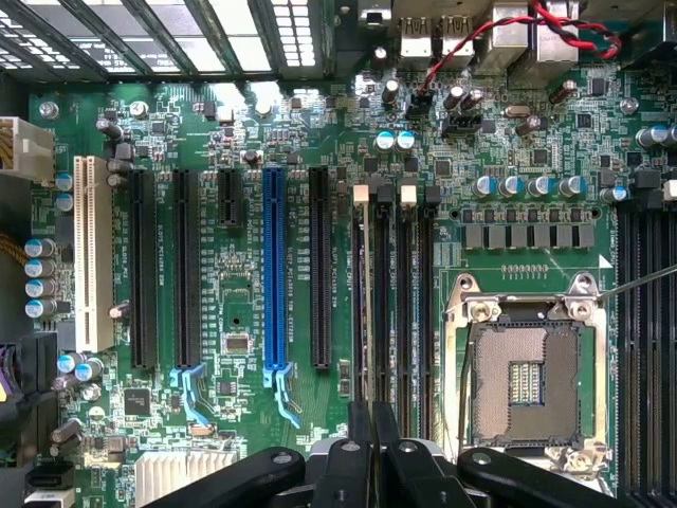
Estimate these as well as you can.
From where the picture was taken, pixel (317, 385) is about 7.7 in away.
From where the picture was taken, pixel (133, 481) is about 7.7 in away.
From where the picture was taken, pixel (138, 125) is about 7.6 in away.
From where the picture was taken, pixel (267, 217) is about 7.3 in away.
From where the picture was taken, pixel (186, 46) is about 6.5 in away.
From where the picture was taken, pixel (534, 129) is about 7.3 in away.
